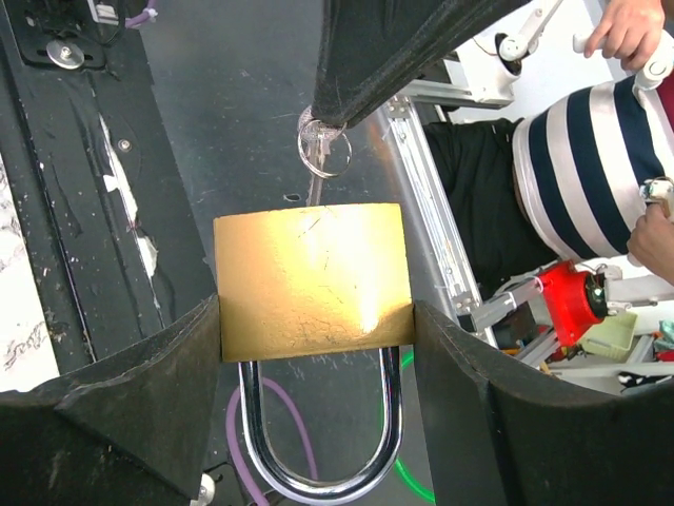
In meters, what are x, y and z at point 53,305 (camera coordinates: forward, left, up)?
(0.347, 0.243, -0.040)

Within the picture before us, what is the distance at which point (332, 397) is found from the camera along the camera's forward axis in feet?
1.610

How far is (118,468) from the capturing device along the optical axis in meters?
0.069

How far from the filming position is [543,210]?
84.9 centimetres

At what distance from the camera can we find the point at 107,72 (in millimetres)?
418

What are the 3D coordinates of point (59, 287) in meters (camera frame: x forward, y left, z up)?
(0.353, 0.243, -0.025)

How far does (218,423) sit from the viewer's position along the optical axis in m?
0.401

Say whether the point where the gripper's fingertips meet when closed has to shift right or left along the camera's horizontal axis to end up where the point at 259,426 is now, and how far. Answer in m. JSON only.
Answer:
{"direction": "left", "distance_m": 0.021}

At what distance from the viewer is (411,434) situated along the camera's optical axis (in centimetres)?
55.1

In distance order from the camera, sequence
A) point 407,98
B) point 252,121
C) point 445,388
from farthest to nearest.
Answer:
point 407,98 → point 252,121 → point 445,388

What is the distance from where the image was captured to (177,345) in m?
0.097

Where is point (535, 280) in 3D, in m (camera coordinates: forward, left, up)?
(0.816, -0.389, -0.045)

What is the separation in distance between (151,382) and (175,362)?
12mm

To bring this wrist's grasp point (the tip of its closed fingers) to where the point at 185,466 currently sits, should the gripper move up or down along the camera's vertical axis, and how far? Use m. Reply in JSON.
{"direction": "down", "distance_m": 0.032}

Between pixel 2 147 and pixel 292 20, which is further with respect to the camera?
pixel 292 20

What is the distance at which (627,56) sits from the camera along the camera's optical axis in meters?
0.659

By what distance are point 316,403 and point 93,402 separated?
0.438 m

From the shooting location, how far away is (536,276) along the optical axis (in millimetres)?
835

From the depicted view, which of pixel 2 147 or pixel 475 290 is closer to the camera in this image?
pixel 2 147

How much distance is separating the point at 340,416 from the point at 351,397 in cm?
2.7

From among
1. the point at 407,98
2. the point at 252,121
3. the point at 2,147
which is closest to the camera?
the point at 2,147

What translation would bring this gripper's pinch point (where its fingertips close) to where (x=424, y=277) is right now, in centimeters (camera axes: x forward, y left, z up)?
(51.1, -14.2, -1.3)

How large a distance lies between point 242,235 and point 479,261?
862 mm

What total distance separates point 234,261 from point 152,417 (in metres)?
0.062

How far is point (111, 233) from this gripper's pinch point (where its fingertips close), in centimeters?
32.1

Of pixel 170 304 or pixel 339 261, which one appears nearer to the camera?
pixel 339 261

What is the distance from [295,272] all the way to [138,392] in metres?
0.065
